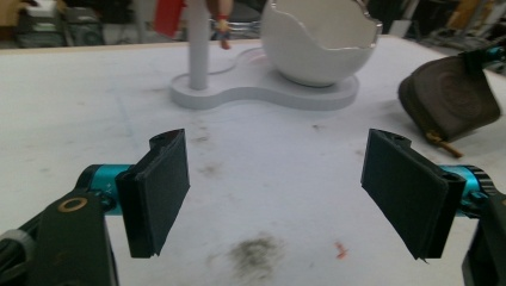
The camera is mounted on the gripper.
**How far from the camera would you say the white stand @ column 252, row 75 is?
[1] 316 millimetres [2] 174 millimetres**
1

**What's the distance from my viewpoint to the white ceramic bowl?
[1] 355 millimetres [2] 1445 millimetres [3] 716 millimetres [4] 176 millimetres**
1

